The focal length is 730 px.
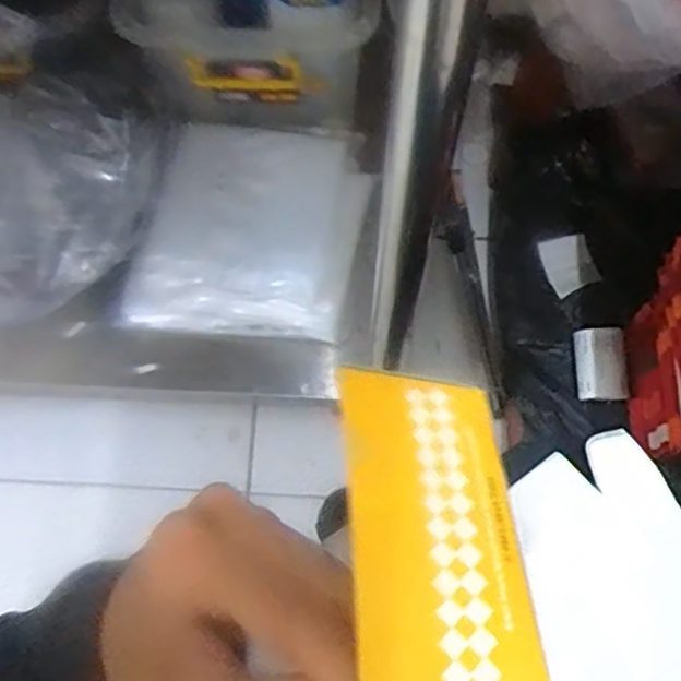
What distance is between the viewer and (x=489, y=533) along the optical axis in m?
0.198

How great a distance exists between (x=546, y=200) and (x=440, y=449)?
0.876 m

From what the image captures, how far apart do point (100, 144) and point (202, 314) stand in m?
0.217

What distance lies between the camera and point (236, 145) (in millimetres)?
868

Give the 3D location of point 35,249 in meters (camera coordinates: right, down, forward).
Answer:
(-0.324, -0.097, 0.771)

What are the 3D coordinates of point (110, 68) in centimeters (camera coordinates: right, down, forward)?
(-24.6, -29.2, 77.7)

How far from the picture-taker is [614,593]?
0.422 m

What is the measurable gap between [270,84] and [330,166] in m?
0.117

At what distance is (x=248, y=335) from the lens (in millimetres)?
867

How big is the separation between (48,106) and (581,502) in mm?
653

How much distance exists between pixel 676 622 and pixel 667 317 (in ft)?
1.407

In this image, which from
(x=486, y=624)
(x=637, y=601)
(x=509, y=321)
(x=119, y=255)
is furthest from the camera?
(x=509, y=321)

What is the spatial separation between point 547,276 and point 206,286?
0.426 meters

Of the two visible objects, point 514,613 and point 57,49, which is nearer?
point 514,613

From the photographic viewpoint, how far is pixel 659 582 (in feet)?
1.366

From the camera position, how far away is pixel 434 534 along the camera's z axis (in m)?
0.195

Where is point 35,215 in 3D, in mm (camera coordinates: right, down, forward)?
(-318, -130, 756)

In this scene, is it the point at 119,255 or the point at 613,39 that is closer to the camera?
the point at 613,39

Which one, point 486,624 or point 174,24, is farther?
point 174,24

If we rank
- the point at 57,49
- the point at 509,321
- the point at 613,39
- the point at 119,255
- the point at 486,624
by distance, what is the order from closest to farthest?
the point at 486,624
the point at 613,39
the point at 57,49
the point at 119,255
the point at 509,321

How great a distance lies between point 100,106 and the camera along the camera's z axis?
0.773m

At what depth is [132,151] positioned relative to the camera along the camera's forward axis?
787 millimetres

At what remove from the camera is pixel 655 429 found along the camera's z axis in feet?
2.649
